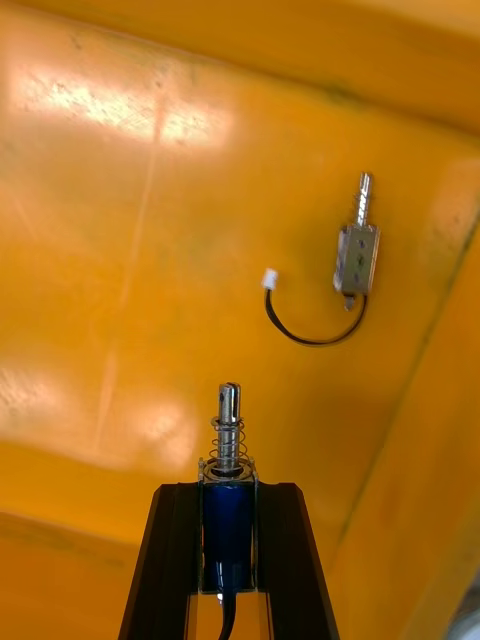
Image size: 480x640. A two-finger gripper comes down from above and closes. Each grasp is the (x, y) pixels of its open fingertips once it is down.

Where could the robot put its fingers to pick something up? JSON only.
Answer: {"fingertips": [[313, 241], [394, 245]]}

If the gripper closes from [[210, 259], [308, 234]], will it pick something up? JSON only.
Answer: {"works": false, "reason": "slips"}

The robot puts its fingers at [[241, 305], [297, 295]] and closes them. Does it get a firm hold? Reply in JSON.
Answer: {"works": true}

